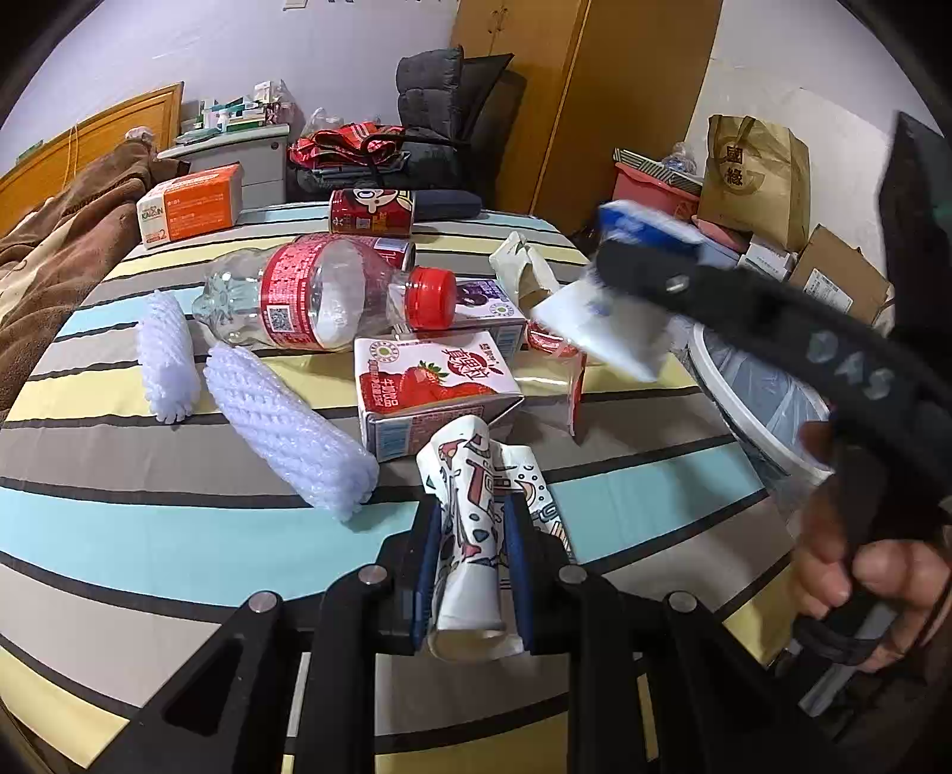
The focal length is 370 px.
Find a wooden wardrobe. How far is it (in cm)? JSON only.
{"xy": [596, 111], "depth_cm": 66.9}
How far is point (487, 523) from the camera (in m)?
0.11
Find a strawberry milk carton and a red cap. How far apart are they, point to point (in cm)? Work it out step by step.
Strawberry milk carton: at (415, 385), depth ≈ 15.8 cm
Red cap: at (431, 289), depth ≈ 15.5 cm
Gap in the image plane ≈ 4.3 cm
Depth gap = 15.8 - 15.5 = 0.3 cm
Straight-line distance = √(gap in the image plane² + depth gap²) = √(4.3² + 0.3²) = 4.3 cm
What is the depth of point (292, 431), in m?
0.13
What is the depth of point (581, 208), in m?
0.91
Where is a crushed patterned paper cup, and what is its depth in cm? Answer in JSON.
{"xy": [467, 468], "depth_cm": 12.1}
